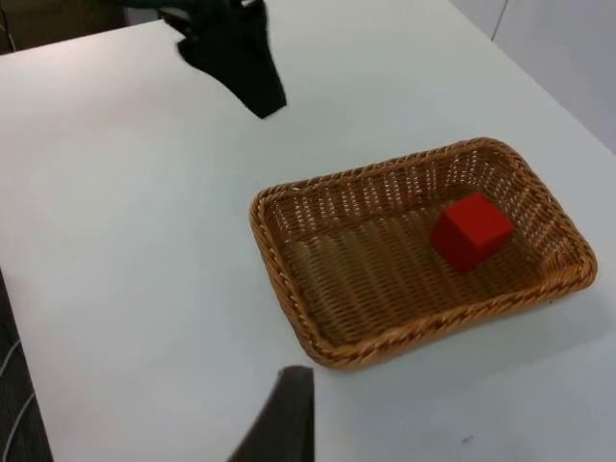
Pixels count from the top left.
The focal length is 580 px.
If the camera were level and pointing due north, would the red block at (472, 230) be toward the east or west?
east
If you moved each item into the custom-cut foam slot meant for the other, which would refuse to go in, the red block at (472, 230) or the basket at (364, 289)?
the basket
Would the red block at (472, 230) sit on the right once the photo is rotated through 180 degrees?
no
